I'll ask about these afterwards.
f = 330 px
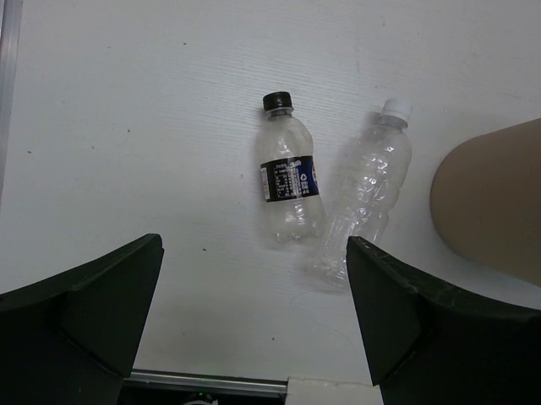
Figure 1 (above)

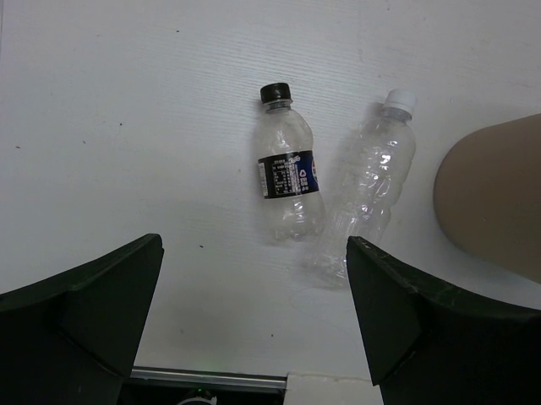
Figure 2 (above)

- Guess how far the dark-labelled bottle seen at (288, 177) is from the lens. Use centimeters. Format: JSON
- {"answer_cm": 31.4}
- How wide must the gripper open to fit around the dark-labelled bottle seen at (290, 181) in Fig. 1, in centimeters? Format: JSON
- {"answer_cm": 5.4}
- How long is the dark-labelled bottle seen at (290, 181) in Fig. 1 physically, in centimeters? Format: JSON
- {"answer_cm": 15.2}
